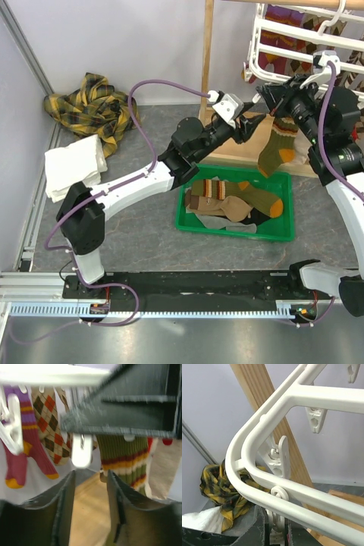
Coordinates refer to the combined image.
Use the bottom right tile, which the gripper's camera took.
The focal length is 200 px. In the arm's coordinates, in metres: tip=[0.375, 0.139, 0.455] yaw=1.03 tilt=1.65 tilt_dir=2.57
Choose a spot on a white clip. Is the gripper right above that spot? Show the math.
White clip: at (279, 520)
Going straight down, the gripper lands at: (279, 511)
Offset right in the image ~ 0.008 m
Offset up in the image ~ -0.023 m
Image right, in the arm's axes = (cos(yaw), sin(yaw)) = (cos(1.03), sin(1.03)) = (0.515, 0.857)
Image up, in the arm's axes = (-sin(yaw), cos(yaw)) = (-0.857, 0.515)
Move = offset right * image right + offset up * image up = 0.008 * (0.515, 0.857) + (-0.023) * (-0.857, 0.515) = (0.024, -0.005) m
Target = tip + move = (0.375, 0.139) + (0.024, -0.005) = (0.399, 0.134) m
Distance to move = sqrt(0.024**2 + (-0.005)**2) = 0.025 m
Lined up (within 0.02 m)? 0.025 >= 0.02, so no
